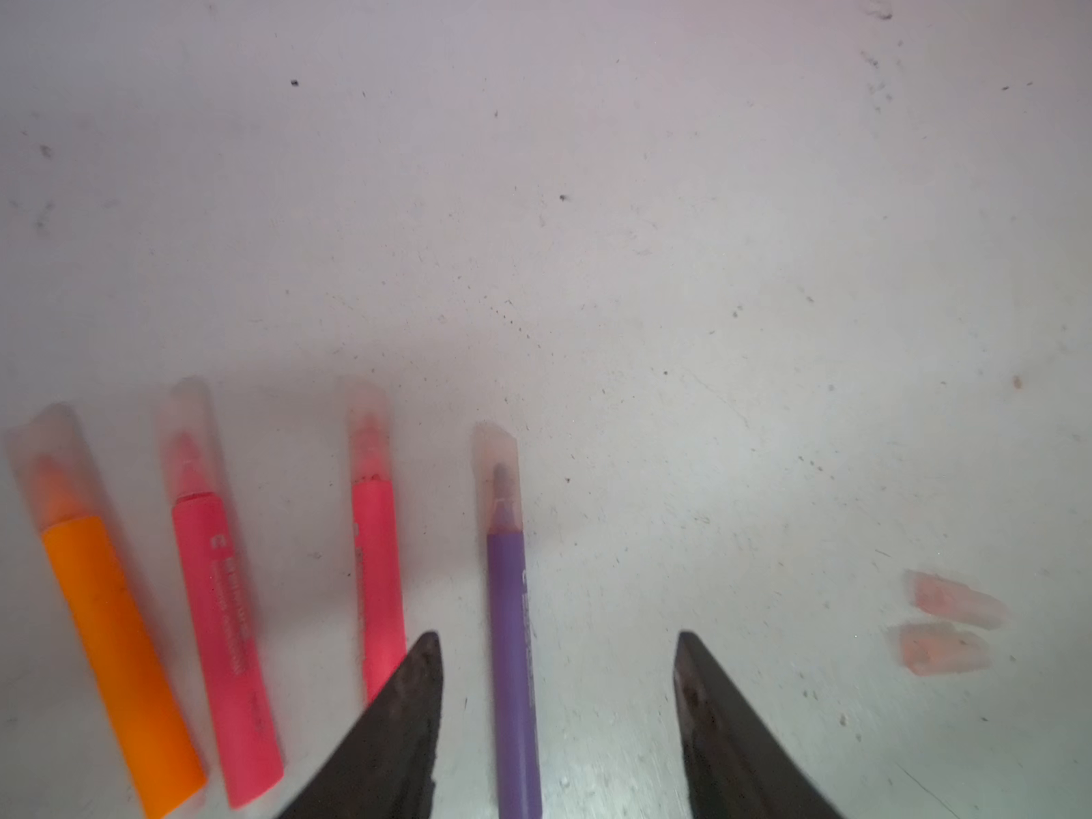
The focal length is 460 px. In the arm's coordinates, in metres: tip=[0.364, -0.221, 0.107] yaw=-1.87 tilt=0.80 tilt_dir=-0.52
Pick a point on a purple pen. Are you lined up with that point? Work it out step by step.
Purple pen: at (512, 659)
Where the gripper would land if lowered straight down: (504, 614)
Gap right in the image ≈ 0.003 m
Gap up in the image ≈ -0.015 m
Image right, in the arm's axes = (cos(yaw), sin(yaw)) = (cos(-1.87), sin(-1.87)) = (-0.295, -0.956)
Image up, in the arm's axes = (-sin(yaw), cos(yaw)) = (0.956, -0.295)
Move = gap right × image right + gap up × image up = 0.003 × (-0.295, -0.956) + (-0.015) × (0.956, -0.295) = (-0.015, 0.002) m
Target = tip + move = (0.364, -0.221) + (-0.015, 0.002) = (0.349, -0.219) m
Length of the move = √((-0.015)² + 0.002²) = 0.015 m
Lined up (within 0.02 m)? 0.015 < 0.02, so yes
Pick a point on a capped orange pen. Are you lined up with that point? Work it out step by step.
Capped orange pen: at (110, 639)
Where the gripper would land if lowered straight down: (504, 614)
Gap right in the image ≈ -0.127 m
Gap up in the image ≈ -0.003 m
Image right, in the arm's axes = (cos(yaw), sin(yaw)) = (cos(-1.87), sin(-1.87)) = (-0.295, -0.956)
Image up, in the arm's axes = (-sin(yaw), cos(yaw)) = (0.956, -0.295)
Move = gap right × image right + gap up × image up = -0.127 × (-0.295, -0.956) + (-0.003) × (0.956, -0.295) = (0.035, 0.122) m
Target = tip + move = (0.364, -0.221) + (0.035, 0.122) = (0.399, -0.099) m
Length of the move = √(0.035² + 0.122²) = 0.127 m
Lined up (within 0.02 m)? 0.127 ≥ 0.02, so no
